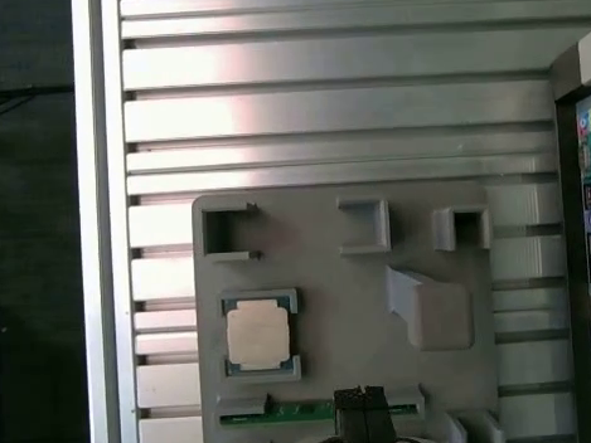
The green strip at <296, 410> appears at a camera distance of 351 millimetres.
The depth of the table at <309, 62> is 380 millimetres.
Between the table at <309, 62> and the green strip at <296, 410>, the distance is 256 millimetres.
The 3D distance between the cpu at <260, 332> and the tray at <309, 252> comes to 67 millimetres.
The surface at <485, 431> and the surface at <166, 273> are 257 millimetres apart.
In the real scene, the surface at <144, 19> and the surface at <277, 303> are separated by 239 millimetres, point to point.
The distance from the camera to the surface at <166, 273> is 383 millimetres.
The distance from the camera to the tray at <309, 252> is 369 millimetres.
